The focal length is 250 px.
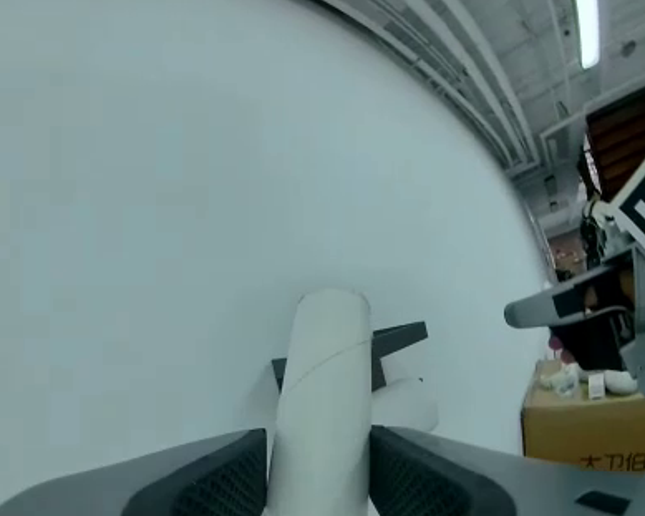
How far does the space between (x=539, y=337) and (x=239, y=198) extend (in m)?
1.946

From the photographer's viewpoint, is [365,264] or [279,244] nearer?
[279,244]

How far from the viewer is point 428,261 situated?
554 millimetres

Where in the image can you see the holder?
(403, 339)

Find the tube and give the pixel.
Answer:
(325,402)

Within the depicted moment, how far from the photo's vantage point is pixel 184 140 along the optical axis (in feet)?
1.008

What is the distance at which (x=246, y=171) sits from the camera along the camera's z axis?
34.4 centimetres

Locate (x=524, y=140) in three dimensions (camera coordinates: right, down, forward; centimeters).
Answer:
(236.4, -149.8, 247.6)

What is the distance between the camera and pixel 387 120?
0.752 meters

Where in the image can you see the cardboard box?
(624, 420)

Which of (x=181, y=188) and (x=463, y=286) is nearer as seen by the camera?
(x=181, y=188)

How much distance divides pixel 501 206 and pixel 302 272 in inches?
74.89

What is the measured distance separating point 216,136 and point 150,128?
0.092 m

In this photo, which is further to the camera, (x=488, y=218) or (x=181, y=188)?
(x=488, y=218)

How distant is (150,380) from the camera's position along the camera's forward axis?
0.602ft

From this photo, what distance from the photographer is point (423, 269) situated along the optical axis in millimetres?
525

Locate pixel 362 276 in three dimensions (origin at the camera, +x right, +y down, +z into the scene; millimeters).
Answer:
(64, 28, 398)

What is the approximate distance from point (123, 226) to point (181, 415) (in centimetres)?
20.2

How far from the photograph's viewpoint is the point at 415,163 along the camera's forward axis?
29.20 inches

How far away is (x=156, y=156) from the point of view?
0.275 meters
